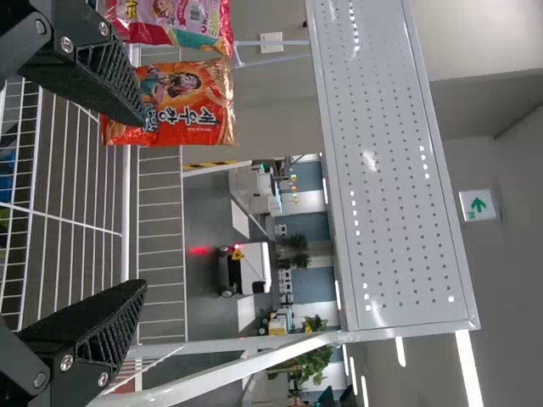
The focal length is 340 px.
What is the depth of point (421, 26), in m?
1.707
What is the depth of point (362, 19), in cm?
61.2
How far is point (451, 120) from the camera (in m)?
2.045
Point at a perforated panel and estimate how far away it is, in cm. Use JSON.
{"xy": [391, 170], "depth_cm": 54.3}
